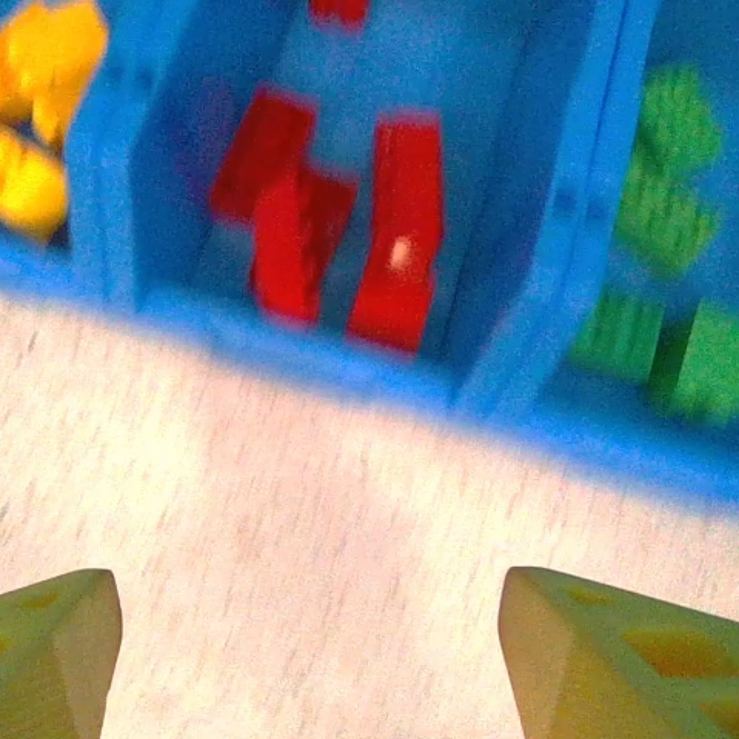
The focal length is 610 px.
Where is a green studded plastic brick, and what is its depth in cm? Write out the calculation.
Location: (707, 361)
Edges: (691, 419), (722, 310)
Size in pixels = √((722 − 691)² + (419 − 310)²) = 113 px
Physical size ≈ 5.0 cm
Distance = focal length × physical size ÷ size in pixels = 610 × 5.0 ÷ 113 = 27.0 cm
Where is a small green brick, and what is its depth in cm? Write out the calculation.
Location: (679, 130)
Edges: (656, 72), (695, 169)
Size in pixels = √((695 − 656)² + (169 − 72)²) = 105 px
Physical size ≈ 5.3 cm
Distance = focal length × physical size ÷ size in pixels = 610 × 5.3 ÷ 105 = 30.8 cm
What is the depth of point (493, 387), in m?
0.218
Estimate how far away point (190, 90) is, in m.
0.223
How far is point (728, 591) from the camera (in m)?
0.273
